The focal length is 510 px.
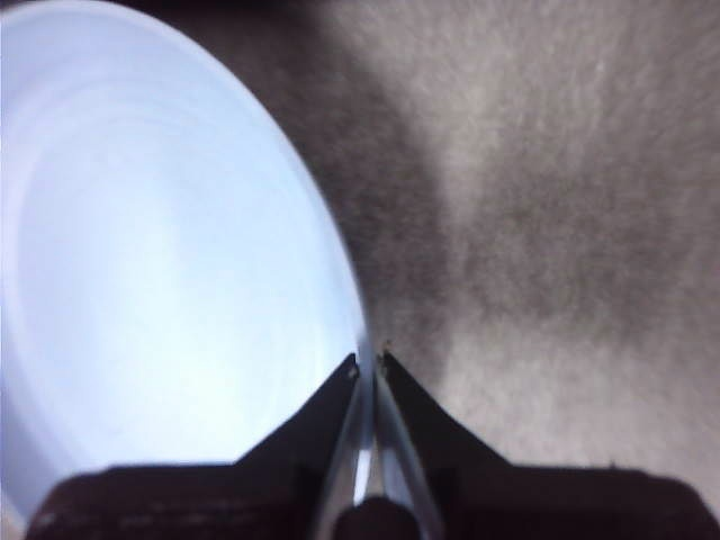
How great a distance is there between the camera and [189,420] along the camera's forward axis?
0.579ft

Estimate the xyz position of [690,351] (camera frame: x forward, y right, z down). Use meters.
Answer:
(0.126, 0.080, 0.021)

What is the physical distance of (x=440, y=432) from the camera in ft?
0.294

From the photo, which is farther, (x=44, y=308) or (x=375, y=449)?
(x=44, y=308)

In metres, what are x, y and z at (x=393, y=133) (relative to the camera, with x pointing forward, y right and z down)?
(0.145, 0.007, -0.039)

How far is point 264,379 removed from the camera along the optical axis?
16.4 centimetres

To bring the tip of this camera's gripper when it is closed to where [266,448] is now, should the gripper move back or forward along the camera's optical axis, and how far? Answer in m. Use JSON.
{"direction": "back", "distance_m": 0.039}

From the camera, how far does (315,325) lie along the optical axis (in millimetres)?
153

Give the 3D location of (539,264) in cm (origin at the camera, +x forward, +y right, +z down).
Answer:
(13.6, 4.6, -0.1)

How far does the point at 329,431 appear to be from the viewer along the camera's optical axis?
8.9 centimetres

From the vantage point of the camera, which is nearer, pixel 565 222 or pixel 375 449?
pixel 565 222

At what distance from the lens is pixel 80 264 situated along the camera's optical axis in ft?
0.591

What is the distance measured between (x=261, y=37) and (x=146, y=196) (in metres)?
0.062

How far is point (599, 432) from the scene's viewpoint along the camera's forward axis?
0.138m

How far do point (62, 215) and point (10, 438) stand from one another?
84mm

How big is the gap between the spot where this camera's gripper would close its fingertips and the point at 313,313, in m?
0.038

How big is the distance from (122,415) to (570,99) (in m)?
0.179

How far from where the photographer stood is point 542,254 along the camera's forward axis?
13.5 cm

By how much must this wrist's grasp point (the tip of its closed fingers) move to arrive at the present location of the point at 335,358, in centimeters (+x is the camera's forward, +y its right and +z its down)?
(2.7, -1.1, -0.3)

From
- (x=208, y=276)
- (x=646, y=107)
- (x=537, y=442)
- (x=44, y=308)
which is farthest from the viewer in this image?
(x=44, y=308)

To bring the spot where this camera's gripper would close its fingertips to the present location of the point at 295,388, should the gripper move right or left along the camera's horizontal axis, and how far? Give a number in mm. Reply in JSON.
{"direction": "left", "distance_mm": 24}

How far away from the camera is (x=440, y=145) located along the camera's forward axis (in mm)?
141

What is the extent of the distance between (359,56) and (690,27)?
8.1 cm

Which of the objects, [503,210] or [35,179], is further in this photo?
[35,179]

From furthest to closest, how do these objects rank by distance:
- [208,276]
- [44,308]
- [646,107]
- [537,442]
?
1. [44,308]
2. [208,276]
3. [537,442]
4. [646,107]

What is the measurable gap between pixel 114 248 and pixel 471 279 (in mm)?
121
